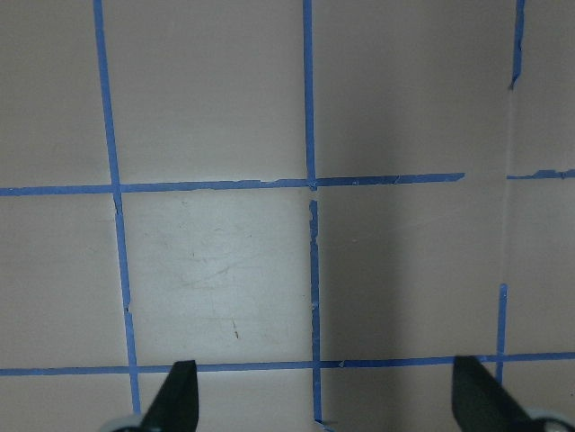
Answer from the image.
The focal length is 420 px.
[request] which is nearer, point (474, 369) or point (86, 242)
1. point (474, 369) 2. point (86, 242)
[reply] 1
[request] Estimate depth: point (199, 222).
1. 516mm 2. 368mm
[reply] 1
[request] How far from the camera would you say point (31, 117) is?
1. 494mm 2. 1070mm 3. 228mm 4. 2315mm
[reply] 1
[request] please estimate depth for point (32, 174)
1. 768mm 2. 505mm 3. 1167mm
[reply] 2
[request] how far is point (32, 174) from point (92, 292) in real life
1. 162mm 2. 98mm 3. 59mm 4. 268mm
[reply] 1
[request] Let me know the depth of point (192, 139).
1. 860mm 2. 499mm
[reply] 2
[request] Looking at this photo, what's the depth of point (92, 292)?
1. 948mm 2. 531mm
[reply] 2
